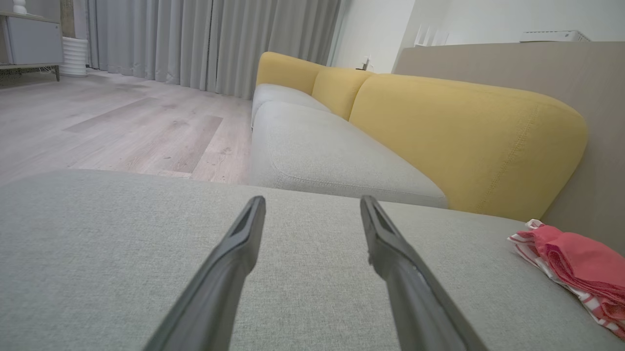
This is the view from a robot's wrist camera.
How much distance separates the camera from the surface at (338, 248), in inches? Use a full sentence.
The surface at (338, 248) lies at roughly 10.9 in from the camera.
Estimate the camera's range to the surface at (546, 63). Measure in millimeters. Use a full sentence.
The camera sees the surface at (546, 63) at a depth of 801 mm.
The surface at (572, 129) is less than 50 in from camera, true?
yes
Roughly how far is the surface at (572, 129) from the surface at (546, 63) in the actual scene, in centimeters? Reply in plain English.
Straight-line distance, the surface at (572, 129) to the surface at (546, 63): 36.8 cm.
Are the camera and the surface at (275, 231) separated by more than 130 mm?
yes
